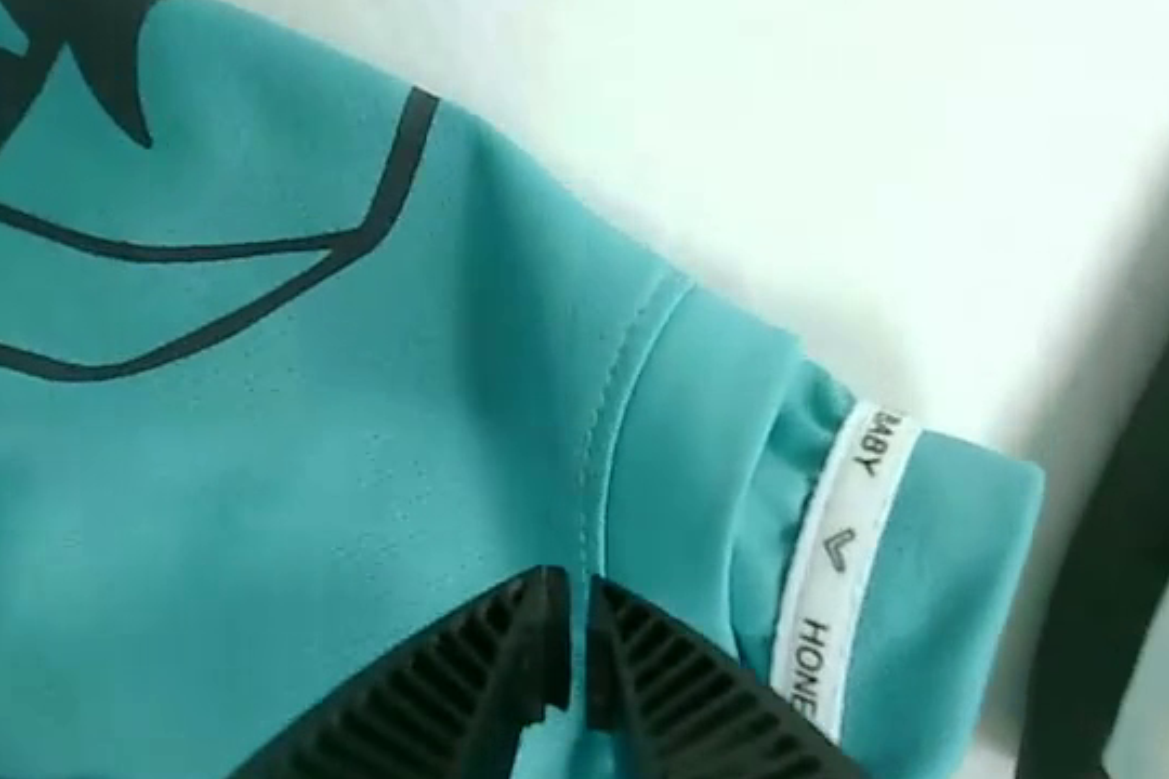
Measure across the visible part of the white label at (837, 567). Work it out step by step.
Real size ≈ 1.1 cm
Endpoints: (794, 556), (868, 575)
Apparent size = √((868 − 794)² + (575 − 556)²) = 76 px
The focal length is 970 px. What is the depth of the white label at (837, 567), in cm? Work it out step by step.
Depth = focal length × real size ÷ apparent size = 970 × 1.1 ÷ 76 = 14.0 cm
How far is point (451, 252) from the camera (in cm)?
14.9
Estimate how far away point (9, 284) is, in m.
0.14
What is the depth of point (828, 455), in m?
0.15
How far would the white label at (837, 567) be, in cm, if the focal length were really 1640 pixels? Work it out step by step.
Depth = focal length × real size ÷ apparent size = 1640 × 1.1 ÷ 76 = 23.7 cm
